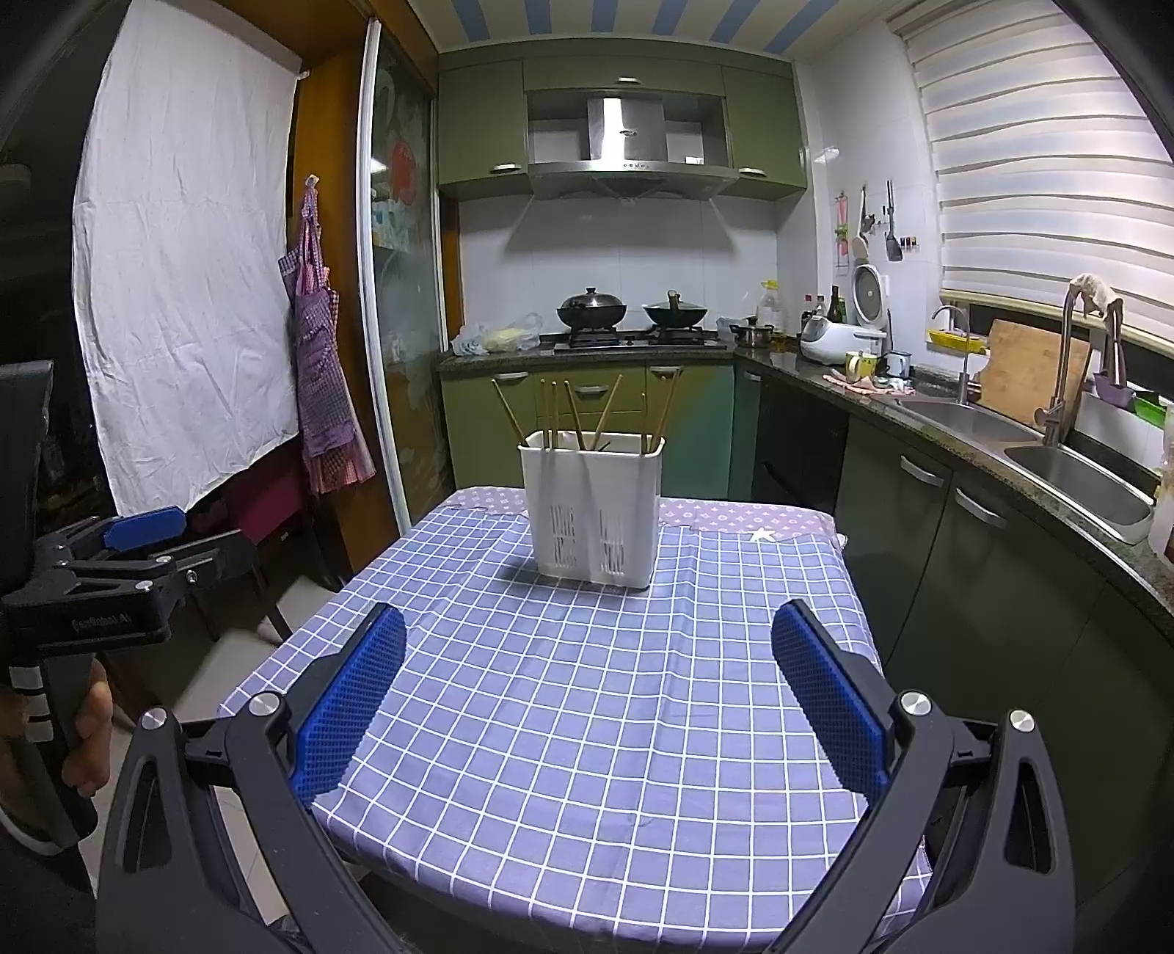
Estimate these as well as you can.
Depth reading at the white utensil holder located at <593, 505>? Round it.
=> Close to 46 cm.
Depth reading at the pink patterned cloth located at <703, 514>? Round it.
=> Close to 63 cm.
Depth reading at the lilac cloth located at <580, 766>? Round it.
=> Close to 28 cm.
In this image, is the white utensil holder located at <593, 505> narrower than 7 cm?
=> no
